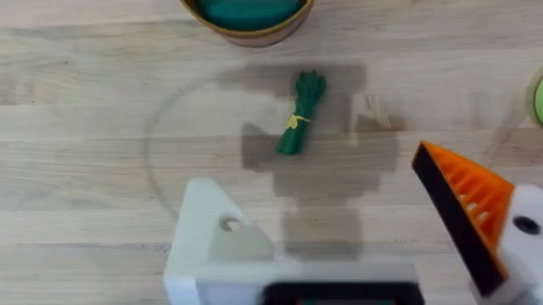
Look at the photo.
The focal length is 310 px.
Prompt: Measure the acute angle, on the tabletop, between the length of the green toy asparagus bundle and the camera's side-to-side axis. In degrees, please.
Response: 73°

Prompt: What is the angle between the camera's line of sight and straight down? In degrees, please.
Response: 3°

